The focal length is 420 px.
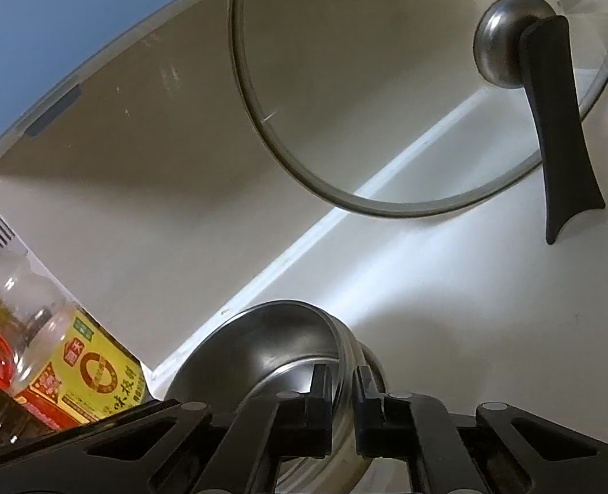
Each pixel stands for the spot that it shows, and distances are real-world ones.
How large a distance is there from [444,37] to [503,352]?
30.6 centimetres

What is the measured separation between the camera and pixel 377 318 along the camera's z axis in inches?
12.94

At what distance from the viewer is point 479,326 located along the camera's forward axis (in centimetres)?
26.8

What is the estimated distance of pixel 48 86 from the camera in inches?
7.25

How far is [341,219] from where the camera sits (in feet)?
1.181

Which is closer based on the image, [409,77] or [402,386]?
[402,386]

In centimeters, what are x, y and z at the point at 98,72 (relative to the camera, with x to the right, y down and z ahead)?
(-14.2, -12.0, 25.6)

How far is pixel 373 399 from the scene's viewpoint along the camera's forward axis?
0.335 feet

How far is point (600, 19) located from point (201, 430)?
1.403 ft

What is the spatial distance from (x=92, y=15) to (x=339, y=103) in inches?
8.46

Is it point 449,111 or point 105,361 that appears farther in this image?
point 449,111

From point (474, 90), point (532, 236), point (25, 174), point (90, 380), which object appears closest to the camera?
point (25, 174)

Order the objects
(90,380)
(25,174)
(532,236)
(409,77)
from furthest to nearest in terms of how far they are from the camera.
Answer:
(409,77) → (90,380) → (532,236) → (25,174)

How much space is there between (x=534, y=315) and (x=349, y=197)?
0.154 m

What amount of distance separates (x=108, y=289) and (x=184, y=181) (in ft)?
0.321

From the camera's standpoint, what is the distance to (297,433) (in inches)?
3.59

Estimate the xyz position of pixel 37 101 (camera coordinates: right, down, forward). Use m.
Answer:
(-0.138, -0.077, 0.183)

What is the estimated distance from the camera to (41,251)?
26.9 cm

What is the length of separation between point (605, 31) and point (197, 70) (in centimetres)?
35.2

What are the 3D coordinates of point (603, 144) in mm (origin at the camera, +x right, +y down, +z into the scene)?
(278, -102, 327)

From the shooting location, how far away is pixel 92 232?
283 mm

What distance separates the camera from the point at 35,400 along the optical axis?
1.020 ft

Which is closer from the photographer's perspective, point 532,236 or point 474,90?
point 532,236
